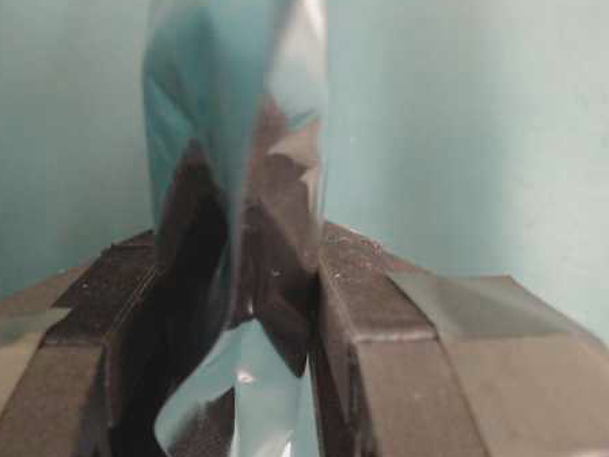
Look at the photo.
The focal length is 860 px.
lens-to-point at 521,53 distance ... 22 cm
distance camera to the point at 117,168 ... 19 cm
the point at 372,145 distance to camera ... 20 cm
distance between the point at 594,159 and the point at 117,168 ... 11 cm
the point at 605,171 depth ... 21 cm
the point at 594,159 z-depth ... 21 cm
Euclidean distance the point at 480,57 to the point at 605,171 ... 4 cm
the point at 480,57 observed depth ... 22 cm
